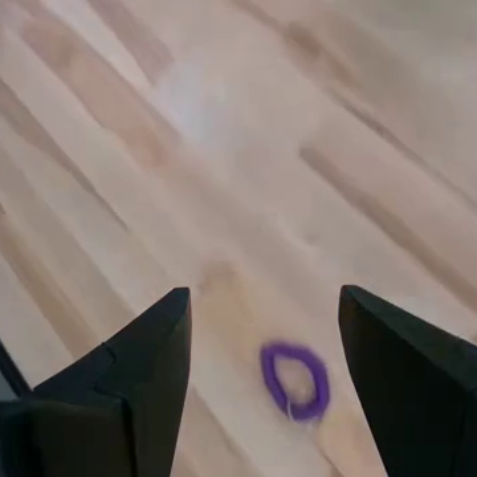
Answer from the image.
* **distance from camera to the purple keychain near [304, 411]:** 28.6cm.
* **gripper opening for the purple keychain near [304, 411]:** 4.3cm.
